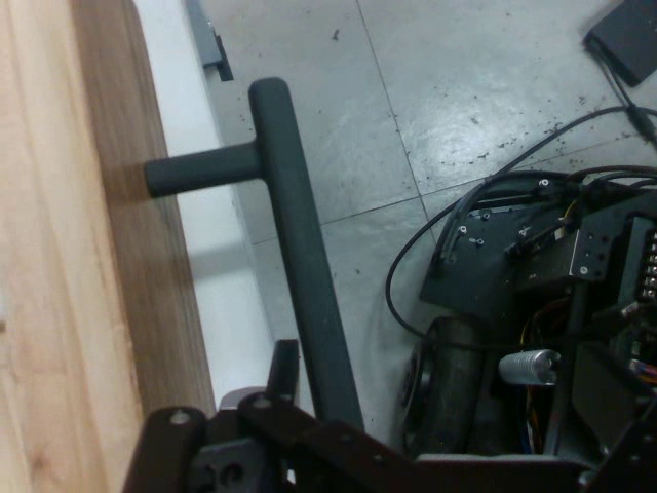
(1) In this picture, how far from the camera is point x=242, y=57? Measure in inches. No need to be exact. Leave out the unit.
Solution: 36
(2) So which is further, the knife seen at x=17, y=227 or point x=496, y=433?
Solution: Not found.
(3) Is the separation between point x=424, y=270 and the camera under 20 inches? True or false?
Solution: False.
(4) Do you see a handle anywhere? True or false?
Solution: True.
